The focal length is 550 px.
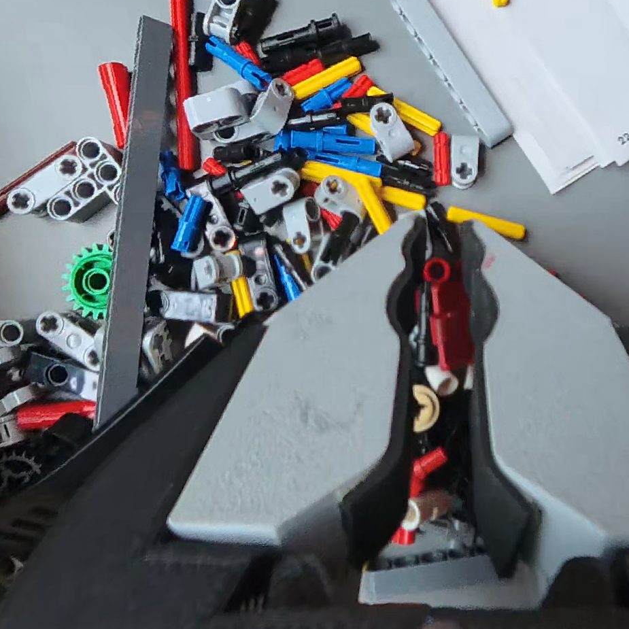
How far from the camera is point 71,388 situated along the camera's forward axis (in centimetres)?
17.9

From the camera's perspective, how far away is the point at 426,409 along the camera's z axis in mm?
153

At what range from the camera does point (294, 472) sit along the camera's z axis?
75 millimetres

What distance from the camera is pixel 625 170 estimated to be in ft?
0.481

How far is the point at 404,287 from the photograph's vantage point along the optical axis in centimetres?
10.4

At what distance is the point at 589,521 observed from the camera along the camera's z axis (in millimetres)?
61

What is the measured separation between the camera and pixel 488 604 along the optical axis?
162 millimetres

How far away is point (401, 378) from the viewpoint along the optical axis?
0.279ft

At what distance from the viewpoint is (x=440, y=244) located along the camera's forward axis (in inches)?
6.08
